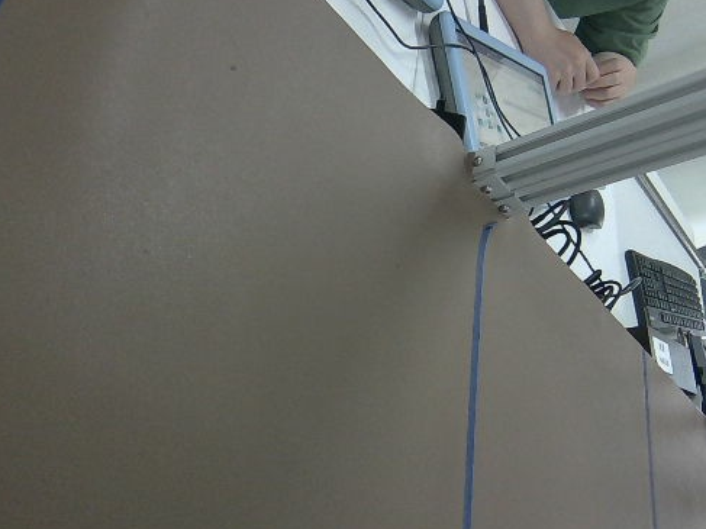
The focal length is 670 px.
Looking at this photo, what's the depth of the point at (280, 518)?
13.3 in
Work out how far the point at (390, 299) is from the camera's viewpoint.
18.0 in
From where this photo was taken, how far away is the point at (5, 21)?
11.2 in
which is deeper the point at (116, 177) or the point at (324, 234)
the point at (324, 234)
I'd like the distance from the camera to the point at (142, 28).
13.5 in
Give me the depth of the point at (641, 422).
31.4 in
